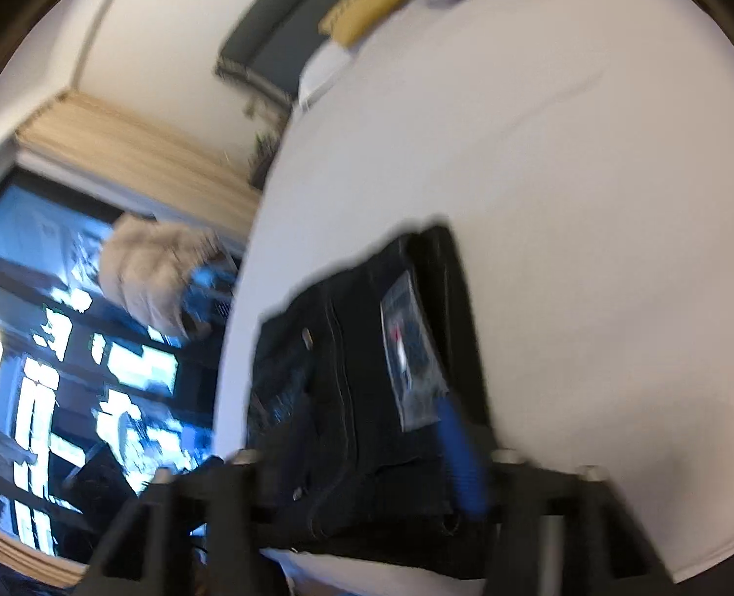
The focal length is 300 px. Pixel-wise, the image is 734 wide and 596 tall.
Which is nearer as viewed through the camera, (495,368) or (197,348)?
(495,368)

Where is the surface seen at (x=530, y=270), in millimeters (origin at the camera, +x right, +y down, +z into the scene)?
(98, -18, 162)

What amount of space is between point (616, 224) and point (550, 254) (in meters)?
0.048

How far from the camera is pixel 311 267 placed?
1.268 ft

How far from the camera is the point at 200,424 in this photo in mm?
1337

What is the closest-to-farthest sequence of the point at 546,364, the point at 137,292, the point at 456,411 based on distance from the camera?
the point at 456,411, the point at 546,364, the point at 137,292

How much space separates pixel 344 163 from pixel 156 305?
1.089 meters

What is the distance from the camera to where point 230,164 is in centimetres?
181.4

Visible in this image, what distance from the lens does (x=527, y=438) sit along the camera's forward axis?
127 mm

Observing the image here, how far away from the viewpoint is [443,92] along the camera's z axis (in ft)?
1.049

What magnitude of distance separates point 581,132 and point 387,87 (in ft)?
1.452

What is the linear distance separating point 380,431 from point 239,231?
1782mm

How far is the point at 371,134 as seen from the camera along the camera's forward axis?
1.382 ft

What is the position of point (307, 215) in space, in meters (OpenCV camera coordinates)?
(-0.098, -0.137, 0.479)

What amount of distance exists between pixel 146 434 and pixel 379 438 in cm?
282.1

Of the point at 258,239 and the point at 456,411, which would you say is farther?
the point at 258,239

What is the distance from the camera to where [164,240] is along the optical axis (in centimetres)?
109.8

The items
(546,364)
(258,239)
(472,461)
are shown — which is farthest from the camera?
(258,239)

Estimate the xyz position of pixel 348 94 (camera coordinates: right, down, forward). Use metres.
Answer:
(-0.054, -0.545, 0.668)

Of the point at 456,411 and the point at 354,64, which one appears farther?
the point at 354,64

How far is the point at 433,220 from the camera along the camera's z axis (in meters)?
0.245

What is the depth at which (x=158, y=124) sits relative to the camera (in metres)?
1.483

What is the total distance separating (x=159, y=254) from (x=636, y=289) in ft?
4.731
